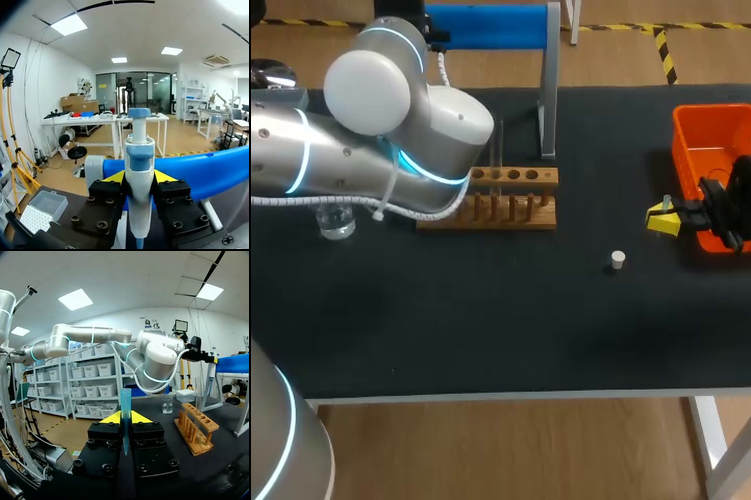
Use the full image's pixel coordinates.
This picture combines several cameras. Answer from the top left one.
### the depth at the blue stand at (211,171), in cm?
Roughly 9.8 cm from the viewpoint.

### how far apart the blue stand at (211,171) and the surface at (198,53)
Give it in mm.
About 3961 mm, straight-line.

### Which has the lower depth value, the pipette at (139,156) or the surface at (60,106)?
Looks like the pipette at (139,156).

